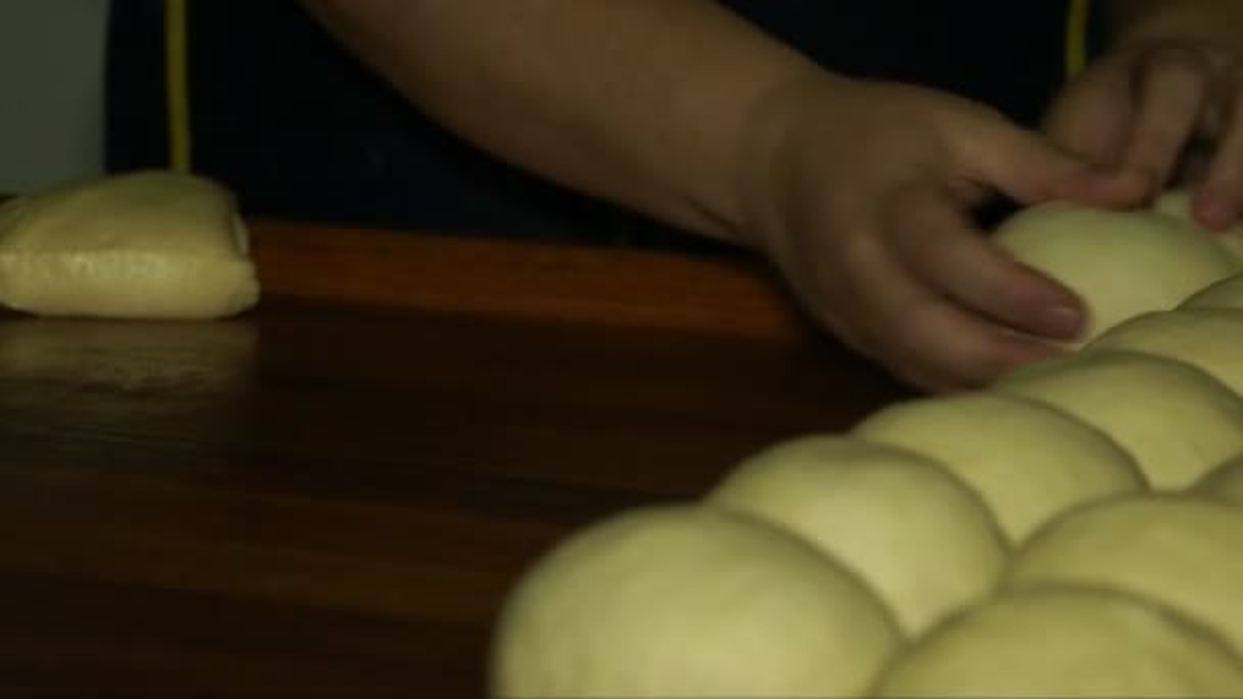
[request] Report the depth value at the round dough portion at pixel (x=878, y=520).
[reply] Close to 1.03 m.
[request] Give the depth of the spot at pixel (x=1229, y=201) relative to the camera.
[reply] 1.45 m, roughly.
[request] What is the distance between the camera and the spot at pixel (x=663, y=487)?
[reply] 1.39 m, roughly.
